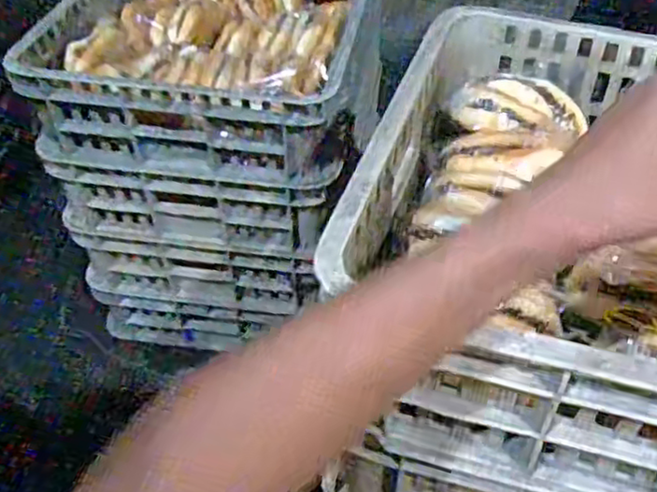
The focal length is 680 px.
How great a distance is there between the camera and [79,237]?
42.47 inches

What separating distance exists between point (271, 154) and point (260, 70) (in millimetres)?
143

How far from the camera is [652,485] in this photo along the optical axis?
428 mm

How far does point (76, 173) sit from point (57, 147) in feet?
0.146

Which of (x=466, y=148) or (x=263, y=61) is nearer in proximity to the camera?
(x=466, y=148)

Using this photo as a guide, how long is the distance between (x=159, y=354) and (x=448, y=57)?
0.760 m

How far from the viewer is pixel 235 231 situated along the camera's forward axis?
99.8 cm

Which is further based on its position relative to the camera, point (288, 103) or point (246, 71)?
point (246, 71)

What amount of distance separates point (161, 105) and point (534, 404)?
62.3 cm

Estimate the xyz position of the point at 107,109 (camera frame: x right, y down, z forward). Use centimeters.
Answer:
(-27.0, -17.0, 86.4)

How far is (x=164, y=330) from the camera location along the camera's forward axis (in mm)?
1193

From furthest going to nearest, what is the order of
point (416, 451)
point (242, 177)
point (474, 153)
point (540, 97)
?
1. point (242, 177)
2. point (540, 97)
3. point (474, 153)
4. point (416, 451)

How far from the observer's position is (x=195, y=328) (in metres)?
1.168

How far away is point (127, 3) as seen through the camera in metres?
1.091

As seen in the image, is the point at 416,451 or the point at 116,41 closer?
the point at 416,451

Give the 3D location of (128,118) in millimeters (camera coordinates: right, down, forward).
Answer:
(-246, -160, 867)

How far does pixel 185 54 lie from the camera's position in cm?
99.6

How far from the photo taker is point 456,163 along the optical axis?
563 mm

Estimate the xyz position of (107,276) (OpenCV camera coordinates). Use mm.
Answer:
(-343, 47, 1105)

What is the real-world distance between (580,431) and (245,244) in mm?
672

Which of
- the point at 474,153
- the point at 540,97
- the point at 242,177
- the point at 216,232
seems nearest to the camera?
the point at 474,153

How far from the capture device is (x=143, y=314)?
116.9 cm

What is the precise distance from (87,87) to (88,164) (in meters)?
0.142
